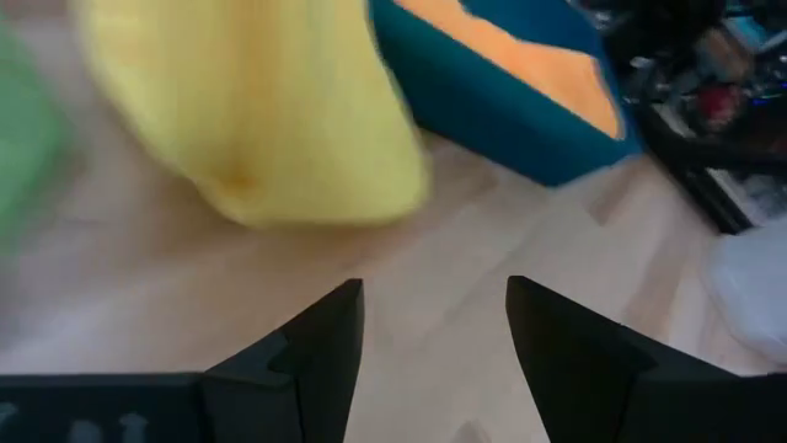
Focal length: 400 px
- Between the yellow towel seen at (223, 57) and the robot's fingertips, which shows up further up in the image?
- The yellow towel seen at (223, 57)
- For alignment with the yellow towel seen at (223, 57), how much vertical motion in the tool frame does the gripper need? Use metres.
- Up 0.062 m
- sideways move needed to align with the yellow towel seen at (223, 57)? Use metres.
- Left 0.062 m
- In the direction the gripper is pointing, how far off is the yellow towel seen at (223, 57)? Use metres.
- About 0.032 m
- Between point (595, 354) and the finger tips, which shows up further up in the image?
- The finger tips
